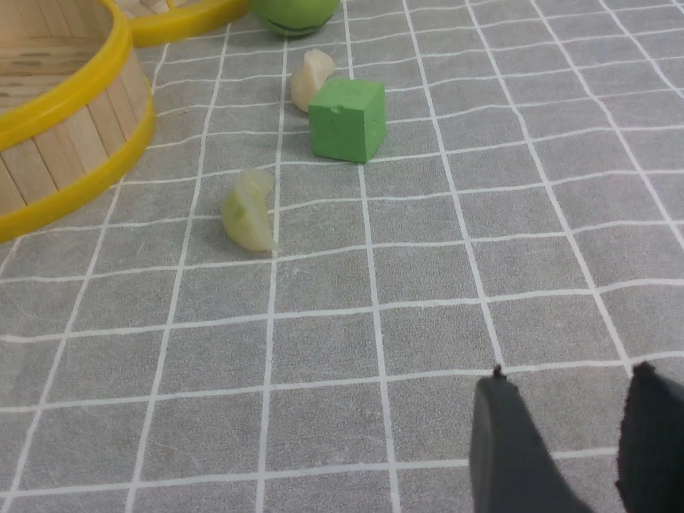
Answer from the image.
If I'm looking through this camera, how far away is the greenish dumpling at column 249, row 211? Tell me briefly.
=> 0.329 meters or so.
I'm about to grab the greenish dumpling at column 249, row 211. How wide is it? Tell me briefly.
=> Roughly 0.025 meters.
